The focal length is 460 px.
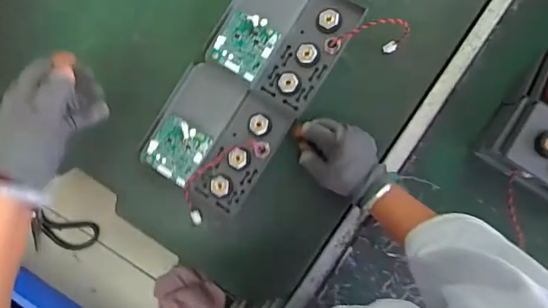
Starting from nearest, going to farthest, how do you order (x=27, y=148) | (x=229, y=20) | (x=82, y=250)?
1. (x=27, y=148)
2. (x=229, y=20)
3. (x=82, y=250)

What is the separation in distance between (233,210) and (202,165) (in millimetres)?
70

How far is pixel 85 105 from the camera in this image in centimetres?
43.0

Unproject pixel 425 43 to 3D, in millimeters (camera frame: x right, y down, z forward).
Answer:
(187, -141, 604)

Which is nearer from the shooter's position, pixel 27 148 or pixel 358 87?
pixel 27 148

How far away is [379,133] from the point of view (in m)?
0.61

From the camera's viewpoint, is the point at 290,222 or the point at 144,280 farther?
the point at 144,280

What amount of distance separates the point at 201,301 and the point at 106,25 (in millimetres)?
415

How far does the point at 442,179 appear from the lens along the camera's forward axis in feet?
2.05

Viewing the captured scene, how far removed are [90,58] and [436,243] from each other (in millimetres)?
464

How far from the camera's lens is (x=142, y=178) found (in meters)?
0.61

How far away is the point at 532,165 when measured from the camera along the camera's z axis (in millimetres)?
531

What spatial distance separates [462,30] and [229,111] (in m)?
0.31

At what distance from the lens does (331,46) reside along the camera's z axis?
0.57 metres

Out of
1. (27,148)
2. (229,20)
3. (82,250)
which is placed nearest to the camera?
(27,148)

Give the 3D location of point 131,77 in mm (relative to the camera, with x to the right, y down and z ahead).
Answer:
(-193, -103, 591)

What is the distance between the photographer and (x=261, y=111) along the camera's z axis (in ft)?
1.91

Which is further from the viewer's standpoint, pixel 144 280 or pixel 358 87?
pixel 144 280

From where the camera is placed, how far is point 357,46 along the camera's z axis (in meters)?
0.60

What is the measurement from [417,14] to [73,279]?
2.046ft

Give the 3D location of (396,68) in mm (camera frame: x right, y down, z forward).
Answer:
(152, -110, 606)

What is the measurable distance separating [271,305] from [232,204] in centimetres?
18.0

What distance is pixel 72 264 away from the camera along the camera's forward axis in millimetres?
685
